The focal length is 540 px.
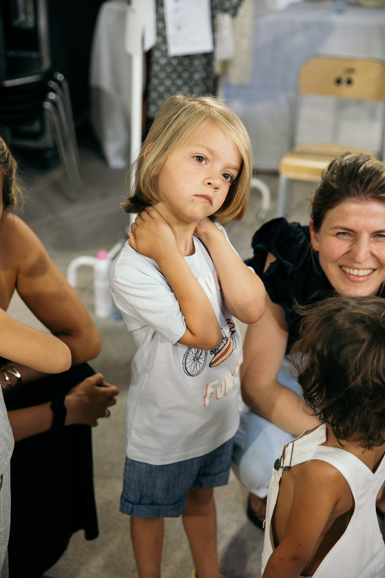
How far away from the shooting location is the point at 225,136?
953 millimetres

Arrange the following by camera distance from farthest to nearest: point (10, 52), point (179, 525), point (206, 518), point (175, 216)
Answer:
point (10, 52) → point (179, 525) → point (206, 518) → point (175, 216)

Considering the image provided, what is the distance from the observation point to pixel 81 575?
4.30 ft

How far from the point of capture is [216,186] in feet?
3.09

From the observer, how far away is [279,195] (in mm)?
2893

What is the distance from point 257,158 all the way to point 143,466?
332 centimetres

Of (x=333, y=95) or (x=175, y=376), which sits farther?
(x=333, y=95)

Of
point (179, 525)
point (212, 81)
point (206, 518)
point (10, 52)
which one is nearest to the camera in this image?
point (206, 518)

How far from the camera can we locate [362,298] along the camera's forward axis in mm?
873

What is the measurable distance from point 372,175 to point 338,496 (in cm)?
66

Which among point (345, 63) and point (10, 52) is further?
point (10, 52)

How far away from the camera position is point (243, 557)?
1382 millimetres

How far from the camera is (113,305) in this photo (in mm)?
2457

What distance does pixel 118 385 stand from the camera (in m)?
2.00

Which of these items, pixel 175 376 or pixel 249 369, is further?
pixel 249 369

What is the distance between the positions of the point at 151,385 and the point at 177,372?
58 millimetres

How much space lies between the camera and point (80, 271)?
2.80 meters

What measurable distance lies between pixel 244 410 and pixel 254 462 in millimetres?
159

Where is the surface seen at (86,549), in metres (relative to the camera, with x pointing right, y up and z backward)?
(-0.27, -0.67, -1.38)

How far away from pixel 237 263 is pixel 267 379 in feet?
1.09

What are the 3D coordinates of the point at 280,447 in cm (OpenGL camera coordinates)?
(21, -38, -128)

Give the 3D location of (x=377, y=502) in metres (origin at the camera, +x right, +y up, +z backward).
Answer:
(0.47, -0.55, -1.38)

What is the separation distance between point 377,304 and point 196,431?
1.49 ft
